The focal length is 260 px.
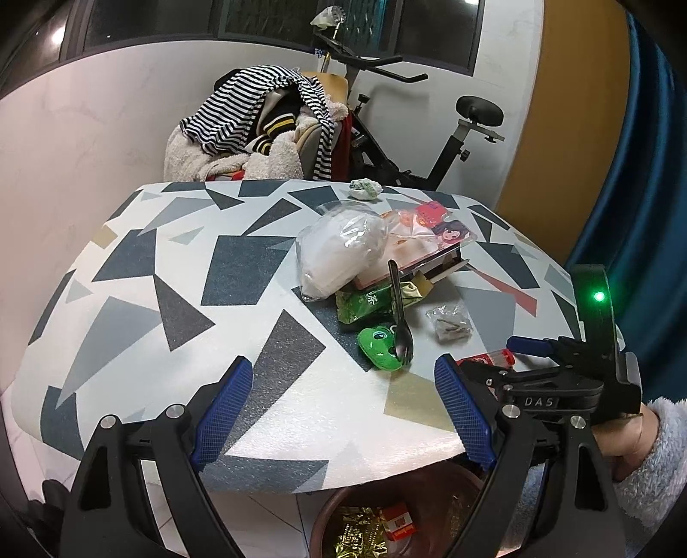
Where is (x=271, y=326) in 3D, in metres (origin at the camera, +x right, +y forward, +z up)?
(-0.069, 0.250, -0.040)

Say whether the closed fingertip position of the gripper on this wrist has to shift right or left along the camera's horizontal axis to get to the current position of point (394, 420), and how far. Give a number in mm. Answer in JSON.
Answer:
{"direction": "right", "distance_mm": 43}

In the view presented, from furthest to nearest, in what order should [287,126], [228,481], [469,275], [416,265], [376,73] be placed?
[376,73] > [287,126] > [469,275] > [416,265] > [228,481]

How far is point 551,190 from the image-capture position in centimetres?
54.9

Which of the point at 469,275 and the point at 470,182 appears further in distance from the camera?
the point at 470,182

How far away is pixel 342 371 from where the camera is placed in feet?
0.733

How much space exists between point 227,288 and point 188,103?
100.3 cm

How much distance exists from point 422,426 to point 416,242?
0.202m

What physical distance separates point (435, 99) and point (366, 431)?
142.7 cm

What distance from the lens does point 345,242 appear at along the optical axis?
0.808 ft

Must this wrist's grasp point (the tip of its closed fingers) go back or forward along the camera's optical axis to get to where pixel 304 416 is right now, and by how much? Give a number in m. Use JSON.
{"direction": "forward", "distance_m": 0.056}

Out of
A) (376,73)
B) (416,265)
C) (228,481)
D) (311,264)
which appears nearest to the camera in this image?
(228,481)

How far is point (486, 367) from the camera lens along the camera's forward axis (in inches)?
7.22

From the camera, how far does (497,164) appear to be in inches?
40.96

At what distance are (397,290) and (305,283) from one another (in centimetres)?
9.2

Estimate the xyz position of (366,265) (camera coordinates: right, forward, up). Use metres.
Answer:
(0.024, 0.261, 0.019)

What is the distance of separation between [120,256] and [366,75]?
1.488 meters

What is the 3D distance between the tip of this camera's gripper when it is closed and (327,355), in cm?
10.8

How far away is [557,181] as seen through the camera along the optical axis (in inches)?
20.61

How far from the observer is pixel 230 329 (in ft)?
0.781

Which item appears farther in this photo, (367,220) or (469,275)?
(469,275)

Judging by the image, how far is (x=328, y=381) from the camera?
8.40 inches

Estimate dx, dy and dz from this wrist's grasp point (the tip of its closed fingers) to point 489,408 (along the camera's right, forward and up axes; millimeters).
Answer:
(51, -57, -8)

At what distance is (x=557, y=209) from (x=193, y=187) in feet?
3.196

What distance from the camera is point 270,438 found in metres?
0.167

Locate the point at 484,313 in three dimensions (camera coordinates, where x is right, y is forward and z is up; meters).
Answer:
(0.184, 0.304, -0.036)

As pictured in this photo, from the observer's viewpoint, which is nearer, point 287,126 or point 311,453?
point 311,453
